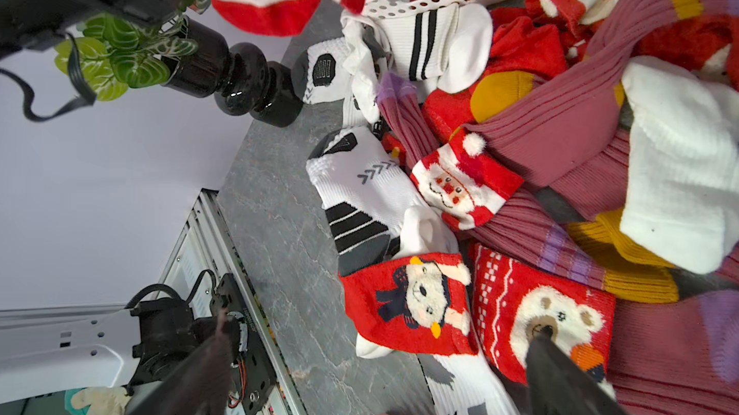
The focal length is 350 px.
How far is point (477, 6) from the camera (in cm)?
31.2
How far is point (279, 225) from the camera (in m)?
0.517
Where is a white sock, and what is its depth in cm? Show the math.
Location: (688, 212)
Edges: (687, 269), (690, 72)
Size in the image = √((690 − 687)² + (269 − 72)²) = 197 px
True size ≈ 10.9 cm
Depth = focal length × true size ÷ size in the image = 350 × 10.9 ÷ 197 = 19.4 cm
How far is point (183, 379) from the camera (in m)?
0.078
